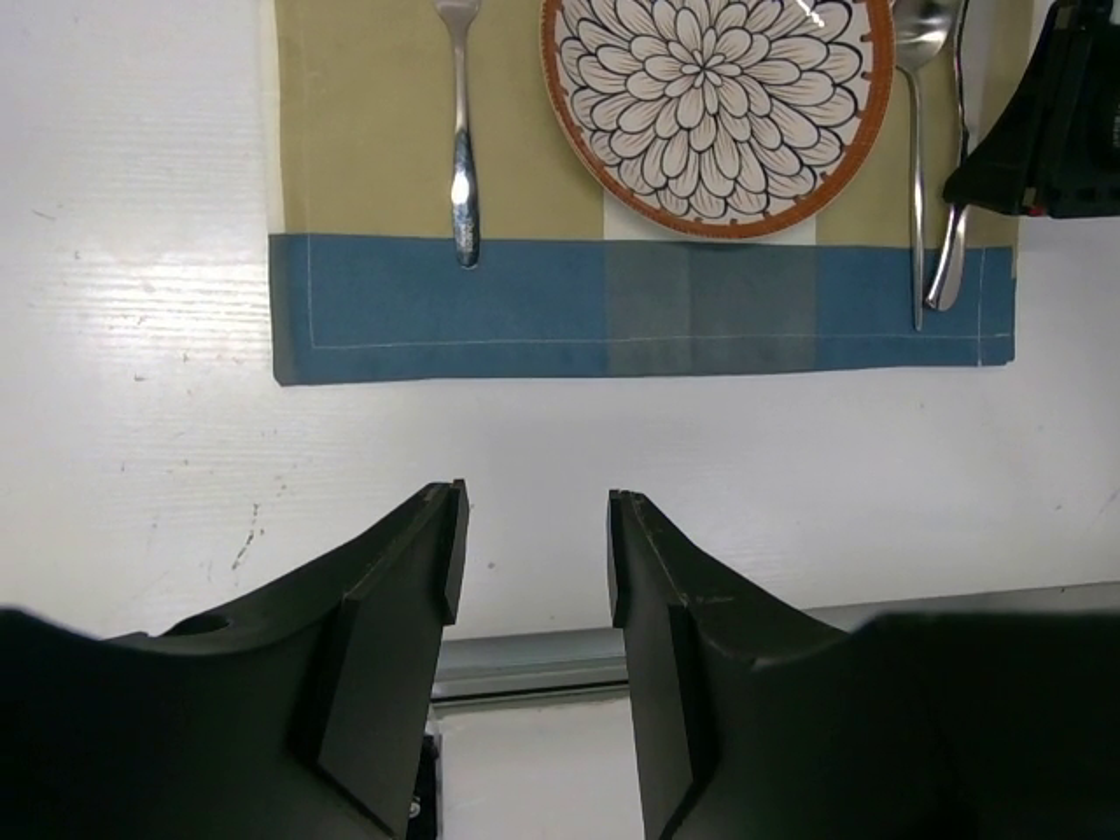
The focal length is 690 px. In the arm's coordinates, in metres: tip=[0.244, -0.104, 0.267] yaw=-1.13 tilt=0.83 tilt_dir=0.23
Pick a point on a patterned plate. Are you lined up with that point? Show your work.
Patterned plate: pixel (725, 114)
Going straight down, the gripper lands at: (455, 420)
Error right in the image: about 0.157 m
Error up in the image: about 0.181 m
Image right, in the arm's axes = (cos(yaw), sin(yaw)) = (cos(-1.13), sin(-1.13)) = (0.427, -0.904)
Image up, in the arm's axes = (-sin(yaw), cos(yaw)) = (0.904, 0.427)
Move = error right * image right + error up * image up = 0.157 * (0.427, -0.904) + 0.181 * (0.904, 0.427) = (0.231, -0.065) m
Target = tip + move = (0.244, -0.104) + (0.231, -0.065) = (0.475, -0.169) m
Length of the move = sqrt(0.231^2 + (-0.065)^2) = 0.240 m
Lined up (within 0.02 m)? 0.240 >= 0.02, so no
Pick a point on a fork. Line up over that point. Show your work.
Fork: pixel (464, 223)
Going straight down, the gripper lands at: (455, 420)
Error right in the image: about 0.005 m
Error up in the image: about 0.112 m
Image right, in the arm's axes = (cos(yaw), sin(yaw)) = (cos(-1.13), sin(-1.13)) = (0.427, -0.904)
Image up, in the arm's axes = (-sin(yaw), cos(yaw)) = (0.904, 0.427)
Move = error right * image right + error up * image up = 0.005 * (0.427, -0.904) + 0.112 * (0.904, 0.427) = (0.103, 0.043) m
Target = tip + move = (0.244, -0.104) + (0.103, 0.043) = (0.347, -0.061) m
Length of the move = sqrt(0.103^2 + 0.043^2) = 0.112 m
Lined up already (within 0.02 m)? 0.112 >= 0.02, so no
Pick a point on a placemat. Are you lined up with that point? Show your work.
Placemat: pixel (581, 289)
Going straight down, the gripper lands at: (455, 420)
Error right in the image: about 0.073 m
Error up in the image: about 0.076 m
Image right, in the arm's axes = (cos(yaw), sin(yaw)) = (cos(-1.13), sin(-1.13)) = (0.427, -0.904)
Image up, in the arm's axes = (-sin(yaw), cos(yaw)) = (0.904, 0.427)
Move = error right * image right + error up * image up = 0.073 * (0.427, -0.904) + 0.076 * (0.904, 0.427) = (0.100, -0.034) m
Target = tip + move = (0.244, -0.104) + (0.100, -0.034) = (0.344, -0.138) m
Length of the move = sqrt(0.100^2 + (-0.034)^2) = 0.106 m
Lined up (within 0.02 m)? 0.106 >= 0.02, so no
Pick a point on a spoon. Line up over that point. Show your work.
Spoon: pixel (912, 48)
Going straight down, the gripper lands at: (455, 420)
Error right in the image: about 0.283 m
Error up in the image: about 0.232 m
Image right, in the arm's axes = (cos(yaw), sin(yaw)) = (cos(-1.13), sin(-1.13)) = (0.427, -0.904)
Image up, in the arm's axes = (-sin(yaw), cos(yaw)) = (0.904, 0.427)
Move = error right * image right + error up * image up = 0.283 * (0.427, -0.904) + 0.232 * (0.904, 0.427) = (0.331, -0.157) m
Target = tip + move = (0.244, -0.104) + (0.331, -0.157) = (0.575, -0.261) m
Length of the move = sqrt(0.331^2 + (-0.157)^2) = 0.366 m
Lined up already (within 0.02 m)? 0.366 >= 0.02, so no
